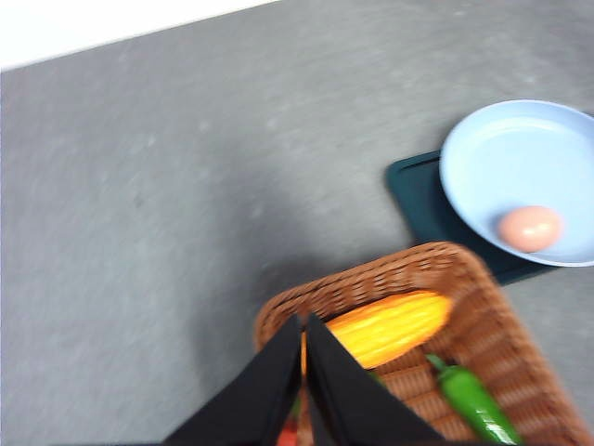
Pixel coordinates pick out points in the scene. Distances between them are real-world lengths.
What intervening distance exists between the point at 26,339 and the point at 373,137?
423 mm

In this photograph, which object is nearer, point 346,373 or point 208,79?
point 346,373

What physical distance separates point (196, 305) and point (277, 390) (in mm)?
350

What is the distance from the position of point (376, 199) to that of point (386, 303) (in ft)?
0.48

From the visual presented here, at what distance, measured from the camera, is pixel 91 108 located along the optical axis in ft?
1.80

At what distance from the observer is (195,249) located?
44.4cm

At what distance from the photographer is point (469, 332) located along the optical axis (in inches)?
14.44

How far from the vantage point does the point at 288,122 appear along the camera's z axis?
0.53m

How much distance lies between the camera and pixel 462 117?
0.53 m

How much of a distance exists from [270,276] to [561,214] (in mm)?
312

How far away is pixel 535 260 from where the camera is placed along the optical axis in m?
0.40

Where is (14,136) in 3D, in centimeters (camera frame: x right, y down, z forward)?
(-36.9, -10.8, 53.0)

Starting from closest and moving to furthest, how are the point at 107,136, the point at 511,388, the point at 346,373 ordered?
the point at 346,373
the point at 511,388
the point at 107,136

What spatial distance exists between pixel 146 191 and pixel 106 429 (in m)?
0.24

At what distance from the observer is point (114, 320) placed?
1.341 feet

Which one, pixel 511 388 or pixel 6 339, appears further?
pixel 6 339

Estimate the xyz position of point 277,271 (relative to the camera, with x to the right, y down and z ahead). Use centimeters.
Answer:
(-3.3, 5.0, 42.9)

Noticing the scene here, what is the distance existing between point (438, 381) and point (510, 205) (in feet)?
0.71

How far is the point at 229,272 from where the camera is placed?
1.411 ft

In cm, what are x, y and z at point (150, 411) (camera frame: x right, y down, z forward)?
(-13.7, 16.4, 36.8)

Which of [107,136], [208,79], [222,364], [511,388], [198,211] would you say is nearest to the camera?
[511,388]

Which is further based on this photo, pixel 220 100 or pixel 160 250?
pixel 220 100

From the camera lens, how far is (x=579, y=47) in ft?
1.92
